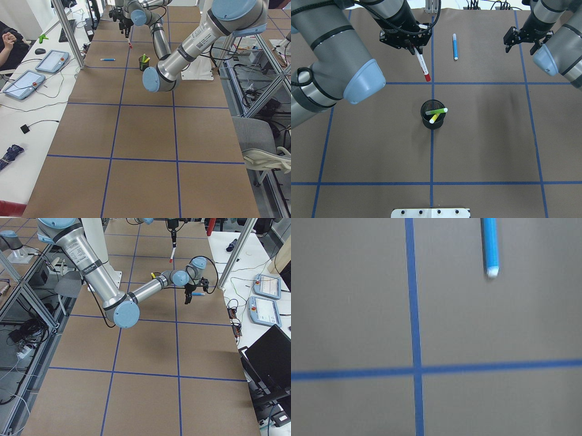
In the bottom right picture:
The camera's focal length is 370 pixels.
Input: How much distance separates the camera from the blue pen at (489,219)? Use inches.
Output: Approximately 18.8 in.
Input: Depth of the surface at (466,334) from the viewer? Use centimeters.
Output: 46.7 cm, roughly.
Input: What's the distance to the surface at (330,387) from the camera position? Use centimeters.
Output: I'd estimate 42.2 cm.
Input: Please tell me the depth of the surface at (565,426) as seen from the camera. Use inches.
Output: 19.1 in, roughly.
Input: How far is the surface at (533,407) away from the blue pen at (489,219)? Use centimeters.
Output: About 24.9 cm, straight-line.
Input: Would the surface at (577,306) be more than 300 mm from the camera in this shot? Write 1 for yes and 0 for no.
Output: 1
